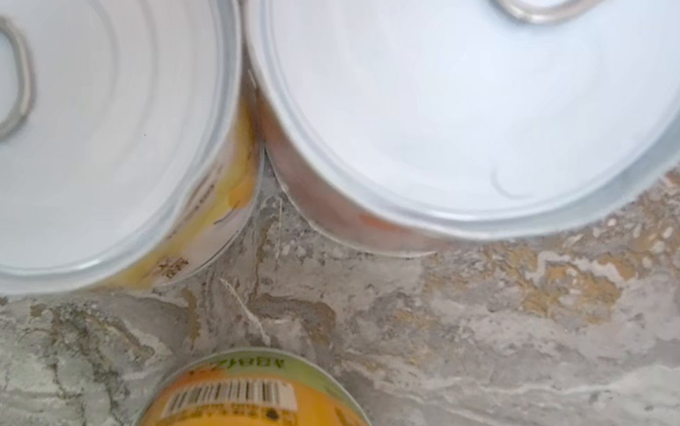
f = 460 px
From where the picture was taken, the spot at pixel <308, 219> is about 0.134 m away.
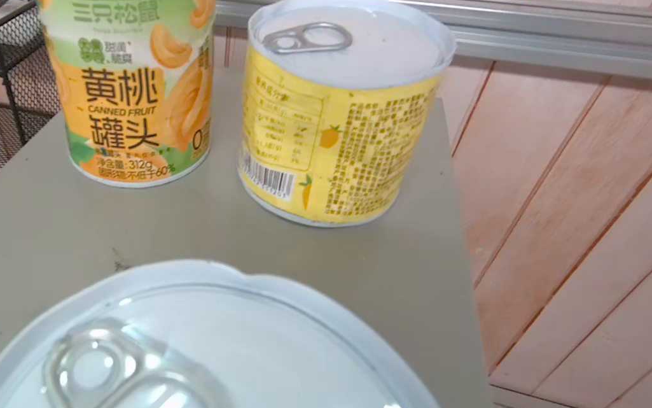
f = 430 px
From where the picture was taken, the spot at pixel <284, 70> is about 0.151 m away.
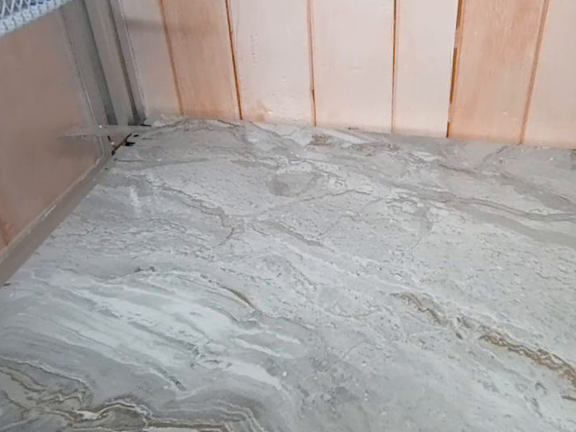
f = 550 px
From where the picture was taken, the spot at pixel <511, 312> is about 0.277 m away.
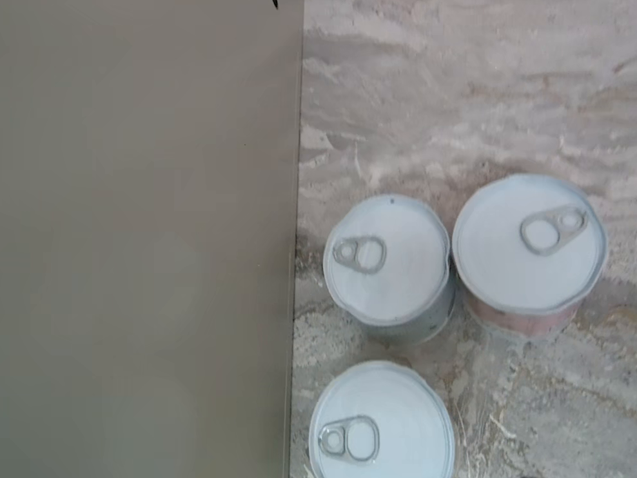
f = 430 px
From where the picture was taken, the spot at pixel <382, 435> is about 0.216 m away.
